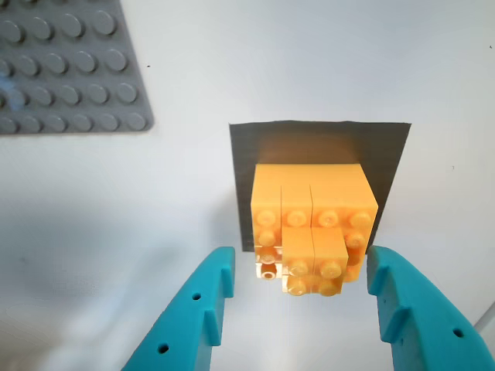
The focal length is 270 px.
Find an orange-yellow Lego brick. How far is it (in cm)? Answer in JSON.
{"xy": [265, 197], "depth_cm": 6.5}
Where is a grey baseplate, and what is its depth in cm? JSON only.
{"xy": [71, 77], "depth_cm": 6.9}
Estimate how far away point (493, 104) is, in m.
0.066
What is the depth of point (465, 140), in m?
0.072
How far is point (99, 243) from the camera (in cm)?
11.0
